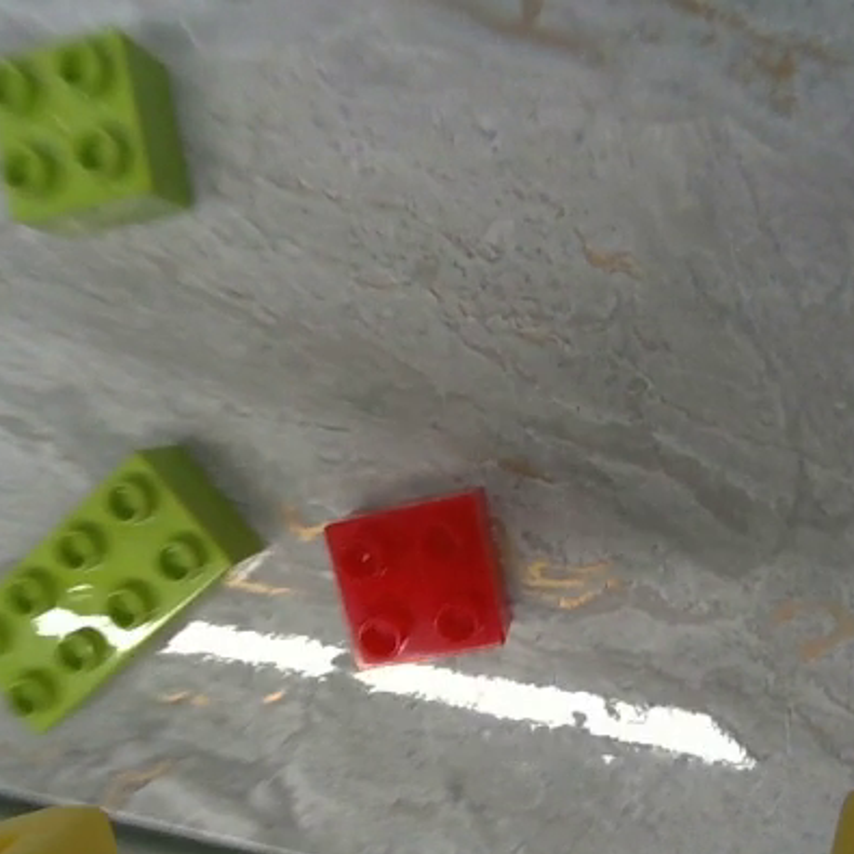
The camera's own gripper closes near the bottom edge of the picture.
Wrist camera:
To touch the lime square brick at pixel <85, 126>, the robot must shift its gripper 7.5 cm to the left, 7.2 cm up and 11.3 cm forward.
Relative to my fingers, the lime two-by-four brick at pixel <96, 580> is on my left.
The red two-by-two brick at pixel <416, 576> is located 8.2 cm from the end effector's fingertips.
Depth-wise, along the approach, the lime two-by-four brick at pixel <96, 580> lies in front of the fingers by 8.8 cm.
